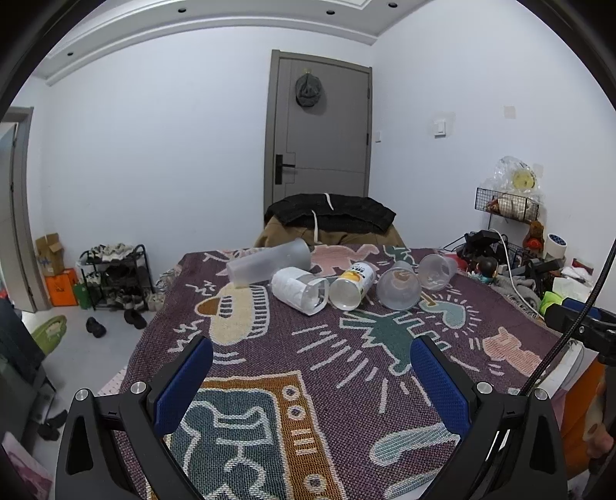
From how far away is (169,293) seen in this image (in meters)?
0.387

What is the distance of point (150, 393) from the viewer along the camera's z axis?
0.060m

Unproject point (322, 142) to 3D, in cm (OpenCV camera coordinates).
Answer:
(10.2, -99.4, 170.8)

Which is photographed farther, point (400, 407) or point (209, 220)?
point (209, 220)

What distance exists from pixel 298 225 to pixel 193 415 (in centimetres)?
73.1

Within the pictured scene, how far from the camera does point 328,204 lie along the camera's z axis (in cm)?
89.4

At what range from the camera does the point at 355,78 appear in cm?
153.1

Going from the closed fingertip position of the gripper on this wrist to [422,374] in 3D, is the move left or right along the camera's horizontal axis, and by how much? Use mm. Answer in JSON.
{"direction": "right", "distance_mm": 52}

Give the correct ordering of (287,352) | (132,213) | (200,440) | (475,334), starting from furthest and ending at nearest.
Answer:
(132,213), (475,334), (287,352), (200,440)

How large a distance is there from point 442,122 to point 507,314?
3.769ft

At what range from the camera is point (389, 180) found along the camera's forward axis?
164.0 cm

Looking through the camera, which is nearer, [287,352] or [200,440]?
[200,440]

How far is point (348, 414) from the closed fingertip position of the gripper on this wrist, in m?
0.167

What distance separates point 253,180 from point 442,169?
1.315 metres

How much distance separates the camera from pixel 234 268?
484 millimetres

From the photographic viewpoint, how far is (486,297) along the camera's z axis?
1.570 ft

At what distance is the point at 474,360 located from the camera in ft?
0.959

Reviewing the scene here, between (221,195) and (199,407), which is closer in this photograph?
(199,407)

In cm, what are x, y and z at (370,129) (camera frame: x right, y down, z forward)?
(52.2, -118.7, 175.2)

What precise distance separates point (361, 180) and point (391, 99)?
0.767 metres

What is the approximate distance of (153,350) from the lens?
262 millimetres

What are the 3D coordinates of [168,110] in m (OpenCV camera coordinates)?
(-1.069, -1.185, 1.264)

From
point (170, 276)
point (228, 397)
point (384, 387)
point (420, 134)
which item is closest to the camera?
point (228, 397)

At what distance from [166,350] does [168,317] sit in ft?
0.226

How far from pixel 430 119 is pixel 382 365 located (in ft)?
4.720

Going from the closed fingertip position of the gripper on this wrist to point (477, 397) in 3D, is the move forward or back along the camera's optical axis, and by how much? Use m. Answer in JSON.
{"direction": "back", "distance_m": 0.073}

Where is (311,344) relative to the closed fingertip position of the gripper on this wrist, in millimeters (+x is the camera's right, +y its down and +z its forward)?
(3, 81, 213)
